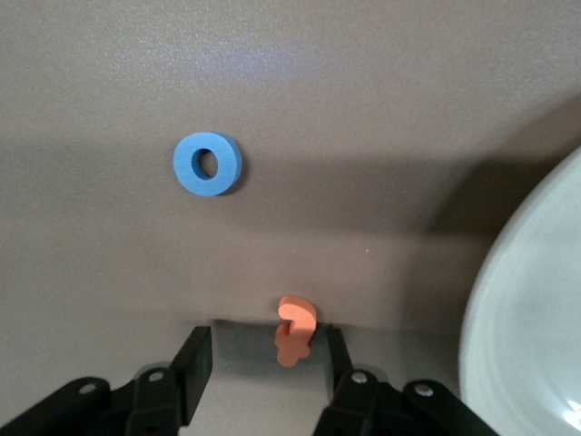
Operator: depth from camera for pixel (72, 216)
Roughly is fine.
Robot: Looks like 153 mm.
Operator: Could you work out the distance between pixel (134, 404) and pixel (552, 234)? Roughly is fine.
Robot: Estimated: 152 mm.
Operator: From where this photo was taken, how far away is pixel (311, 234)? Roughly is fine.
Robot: Somewhere near 145 mm.
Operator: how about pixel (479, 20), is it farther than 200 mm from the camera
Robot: no
